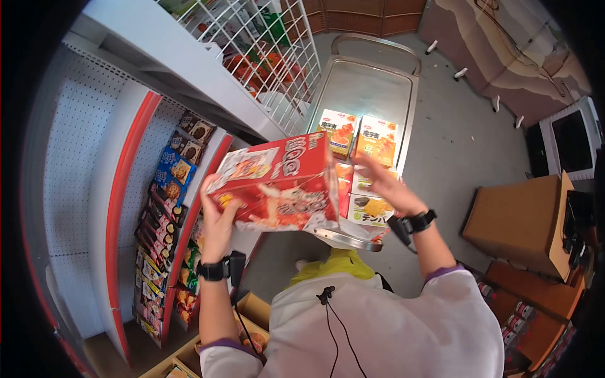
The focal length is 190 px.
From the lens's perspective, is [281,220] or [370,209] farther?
[370,209]

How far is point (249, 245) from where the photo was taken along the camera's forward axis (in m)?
1.403

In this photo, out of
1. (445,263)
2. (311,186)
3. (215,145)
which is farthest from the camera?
(215,145)

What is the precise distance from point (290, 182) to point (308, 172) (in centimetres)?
2.8

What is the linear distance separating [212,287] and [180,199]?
41.9 centimetres

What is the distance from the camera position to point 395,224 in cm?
37.3

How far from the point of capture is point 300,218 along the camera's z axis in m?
0.315

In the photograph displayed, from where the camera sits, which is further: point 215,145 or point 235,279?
point 215,145

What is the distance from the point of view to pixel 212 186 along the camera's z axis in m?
0.297

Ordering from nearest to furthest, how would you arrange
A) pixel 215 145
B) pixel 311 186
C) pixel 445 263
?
1. pixel 311 186
2. pixel 445 263
3. pixel 215 145

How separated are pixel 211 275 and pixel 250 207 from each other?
144mm

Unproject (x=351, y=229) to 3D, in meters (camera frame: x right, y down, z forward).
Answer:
(0.102, 0.101, 0.544)

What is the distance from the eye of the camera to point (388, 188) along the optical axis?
0.346 m

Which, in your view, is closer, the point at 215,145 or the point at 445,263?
the point at 445,263

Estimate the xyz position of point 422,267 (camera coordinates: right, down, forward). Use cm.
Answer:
(23.0, 15.9, 34.9)

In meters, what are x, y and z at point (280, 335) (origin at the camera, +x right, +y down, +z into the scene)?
(-0.069, 0.277, 0.298)

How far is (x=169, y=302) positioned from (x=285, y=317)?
772 millimetres

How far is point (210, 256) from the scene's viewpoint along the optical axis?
284 millimetres

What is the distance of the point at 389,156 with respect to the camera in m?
0.570

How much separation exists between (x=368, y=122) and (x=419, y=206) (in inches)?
13.38

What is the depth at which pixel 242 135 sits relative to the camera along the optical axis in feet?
4.630

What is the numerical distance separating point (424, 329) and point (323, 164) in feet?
0.848

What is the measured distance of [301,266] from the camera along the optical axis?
142.6 centimetres
